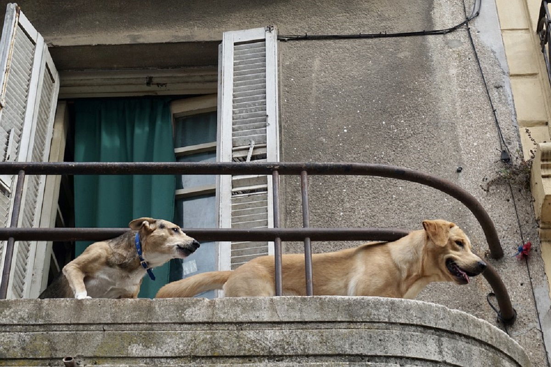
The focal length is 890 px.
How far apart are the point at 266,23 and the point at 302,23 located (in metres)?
0.34

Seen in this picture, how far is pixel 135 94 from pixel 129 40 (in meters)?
0.58

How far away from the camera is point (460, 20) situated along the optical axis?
8.16 meters

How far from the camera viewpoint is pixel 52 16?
8.67 meters

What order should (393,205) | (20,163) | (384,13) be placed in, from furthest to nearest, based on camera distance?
(384,13)
(393,205)
(20,163)

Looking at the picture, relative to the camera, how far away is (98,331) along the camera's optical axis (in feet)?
14.4

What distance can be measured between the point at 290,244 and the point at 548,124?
95.5 inches

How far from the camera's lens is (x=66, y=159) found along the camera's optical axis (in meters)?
8.77

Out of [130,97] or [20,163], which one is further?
[130,97]

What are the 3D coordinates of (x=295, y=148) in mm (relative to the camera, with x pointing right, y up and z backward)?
(171, 289, -7414)

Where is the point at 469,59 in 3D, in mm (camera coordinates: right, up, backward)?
(1724, 1101, -7871)

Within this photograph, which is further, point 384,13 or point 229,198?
point 384,13

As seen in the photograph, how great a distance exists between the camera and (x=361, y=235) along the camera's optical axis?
17.5 feet

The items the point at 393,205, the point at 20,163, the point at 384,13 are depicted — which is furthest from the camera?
the point at 384,13

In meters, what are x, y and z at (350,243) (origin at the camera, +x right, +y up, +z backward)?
(0.57, -0.46, -6.75)

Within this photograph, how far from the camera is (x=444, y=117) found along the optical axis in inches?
293

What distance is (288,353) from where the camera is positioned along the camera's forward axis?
434cm

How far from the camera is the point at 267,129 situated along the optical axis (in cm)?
739

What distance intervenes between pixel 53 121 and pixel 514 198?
161 inches

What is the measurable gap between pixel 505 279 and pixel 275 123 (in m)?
2.28

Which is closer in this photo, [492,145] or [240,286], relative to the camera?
[240,286]

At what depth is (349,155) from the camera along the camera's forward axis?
727cm

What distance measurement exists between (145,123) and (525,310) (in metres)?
4.04
